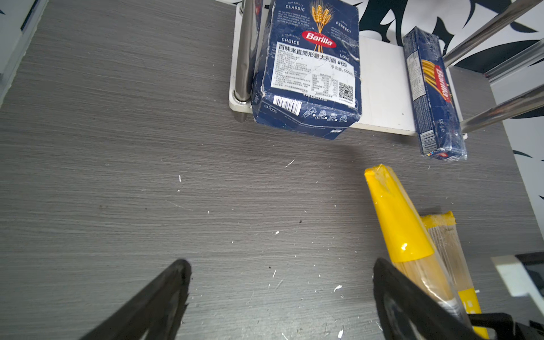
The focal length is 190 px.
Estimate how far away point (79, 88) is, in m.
0.299
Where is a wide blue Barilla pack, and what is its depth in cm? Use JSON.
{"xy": [306, 80], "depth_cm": 24.5}
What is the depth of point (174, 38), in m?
0.366
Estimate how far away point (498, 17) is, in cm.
37.4
